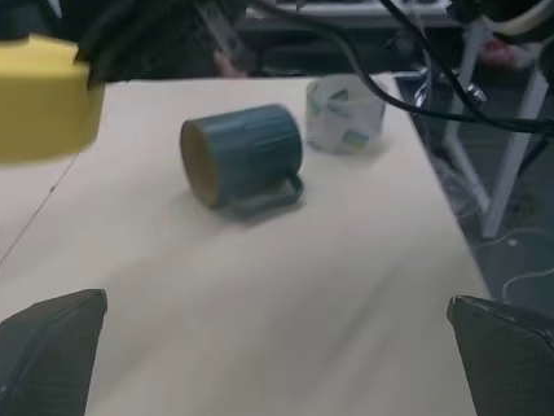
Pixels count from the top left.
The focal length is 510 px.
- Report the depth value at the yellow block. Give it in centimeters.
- 26.5 centimeters
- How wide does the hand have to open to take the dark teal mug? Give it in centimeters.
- 11.0 centimeters
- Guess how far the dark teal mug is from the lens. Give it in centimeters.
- 44.9 centimeters
